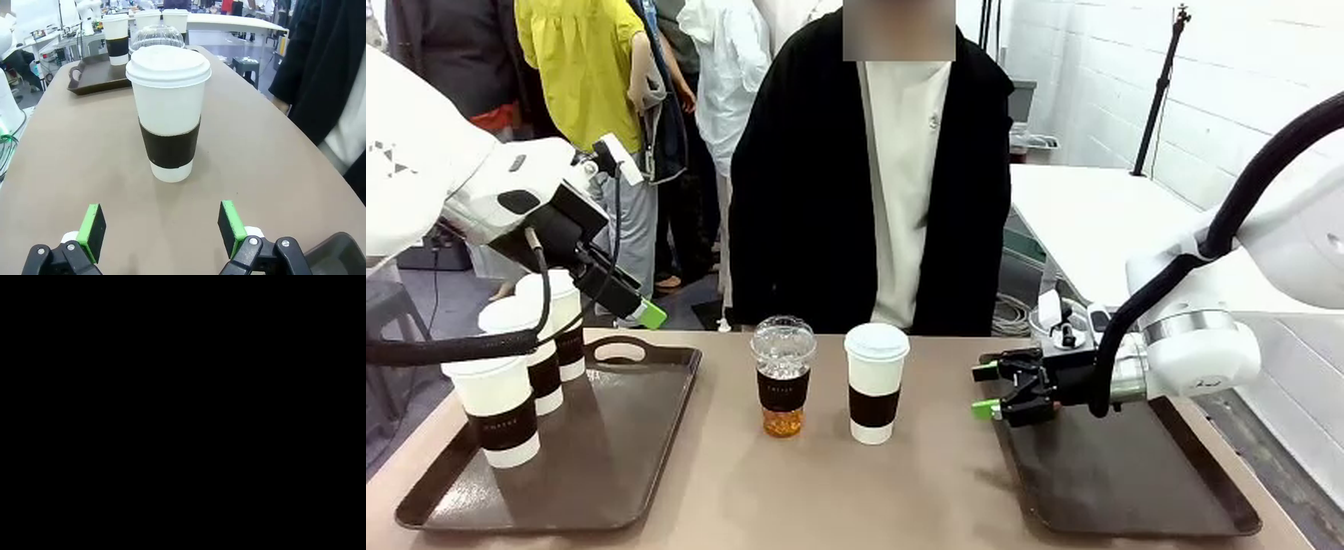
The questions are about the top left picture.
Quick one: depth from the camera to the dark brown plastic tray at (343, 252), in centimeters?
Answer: Roughly 17.5 cm.
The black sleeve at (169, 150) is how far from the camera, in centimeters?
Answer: Roughly 24.0 cm.
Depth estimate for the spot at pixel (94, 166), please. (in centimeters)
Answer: Roughly 30.9 cm.
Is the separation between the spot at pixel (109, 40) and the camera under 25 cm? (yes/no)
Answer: No.
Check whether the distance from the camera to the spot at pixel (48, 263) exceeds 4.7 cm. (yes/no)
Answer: Yes.
